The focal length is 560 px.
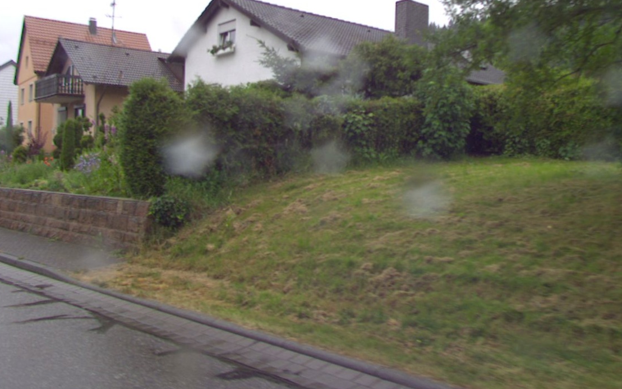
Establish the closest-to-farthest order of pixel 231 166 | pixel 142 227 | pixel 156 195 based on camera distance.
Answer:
pixel 142 227
pixel 156 195
pixel 231 166

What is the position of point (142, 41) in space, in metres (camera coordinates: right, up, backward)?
(-15.15, 13.34, -49.75)

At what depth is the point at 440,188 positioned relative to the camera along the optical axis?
8.77 m

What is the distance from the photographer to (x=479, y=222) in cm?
691

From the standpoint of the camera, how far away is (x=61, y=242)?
35.9 ft

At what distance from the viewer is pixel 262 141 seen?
10.6m

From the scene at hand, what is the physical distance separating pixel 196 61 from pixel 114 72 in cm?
1024

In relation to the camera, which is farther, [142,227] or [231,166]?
[231,166]

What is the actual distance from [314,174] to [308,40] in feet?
28.8

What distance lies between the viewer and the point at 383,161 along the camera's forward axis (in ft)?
41.9

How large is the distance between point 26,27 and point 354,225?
149 feet

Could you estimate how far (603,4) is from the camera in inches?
281

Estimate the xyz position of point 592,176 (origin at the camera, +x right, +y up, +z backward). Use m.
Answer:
(4.20, 0.26, -8.23)

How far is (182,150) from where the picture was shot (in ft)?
31.6

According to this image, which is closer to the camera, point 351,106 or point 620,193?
point 620,193

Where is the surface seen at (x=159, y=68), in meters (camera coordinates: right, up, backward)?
(-9.59, 7.72, -35.04)

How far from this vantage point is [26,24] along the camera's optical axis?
146ft

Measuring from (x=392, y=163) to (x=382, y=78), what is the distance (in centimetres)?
266

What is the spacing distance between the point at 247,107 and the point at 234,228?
255cm

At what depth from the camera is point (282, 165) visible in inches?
437

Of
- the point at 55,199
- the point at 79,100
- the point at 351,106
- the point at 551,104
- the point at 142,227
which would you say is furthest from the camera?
the point at 79,100

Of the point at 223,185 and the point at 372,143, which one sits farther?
the point at 372,143

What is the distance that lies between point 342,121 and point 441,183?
3.42 m
